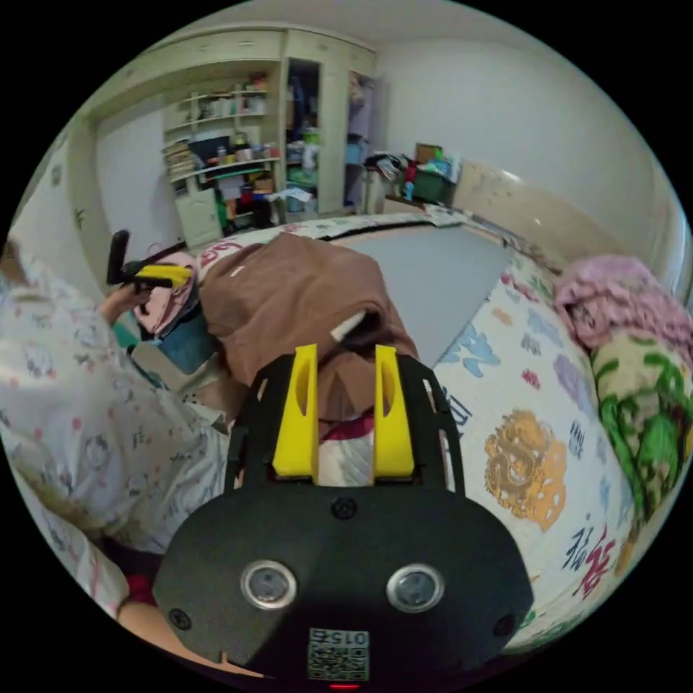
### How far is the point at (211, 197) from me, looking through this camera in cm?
around 174 cm

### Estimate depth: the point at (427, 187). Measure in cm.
around 183 cm

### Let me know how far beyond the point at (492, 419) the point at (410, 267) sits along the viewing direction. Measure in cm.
around 32 cm

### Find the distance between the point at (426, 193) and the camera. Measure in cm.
around 188 cm

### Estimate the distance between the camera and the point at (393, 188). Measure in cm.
around 216 cm

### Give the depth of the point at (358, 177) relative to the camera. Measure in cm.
around 274 cm

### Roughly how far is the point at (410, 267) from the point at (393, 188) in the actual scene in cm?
around 251 cm

